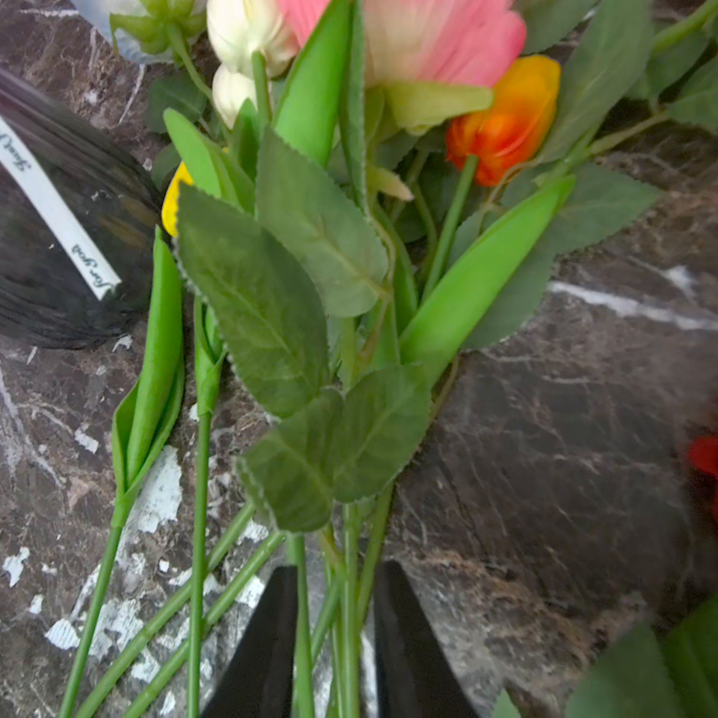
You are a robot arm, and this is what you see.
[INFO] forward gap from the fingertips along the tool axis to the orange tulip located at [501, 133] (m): 0.10
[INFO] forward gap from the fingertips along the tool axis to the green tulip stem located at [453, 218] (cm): 9
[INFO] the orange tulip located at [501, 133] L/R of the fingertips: right
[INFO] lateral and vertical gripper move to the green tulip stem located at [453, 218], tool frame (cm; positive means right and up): 4, 7
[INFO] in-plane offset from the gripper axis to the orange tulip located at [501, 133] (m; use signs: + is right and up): 0.06, 0.09
